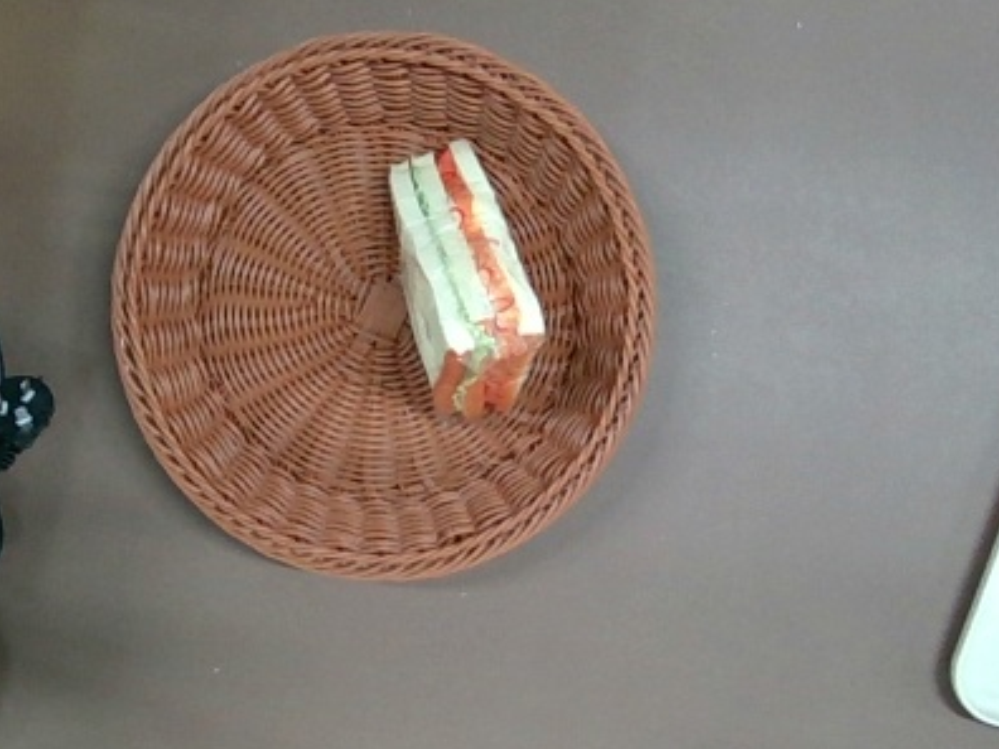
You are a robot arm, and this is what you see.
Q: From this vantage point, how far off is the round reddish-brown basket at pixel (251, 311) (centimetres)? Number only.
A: 56.7
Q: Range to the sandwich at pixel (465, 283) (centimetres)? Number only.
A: 47.1
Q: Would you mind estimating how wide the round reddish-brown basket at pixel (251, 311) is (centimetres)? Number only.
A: 29.2
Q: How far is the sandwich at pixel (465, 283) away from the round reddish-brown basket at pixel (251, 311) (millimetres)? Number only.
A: 154
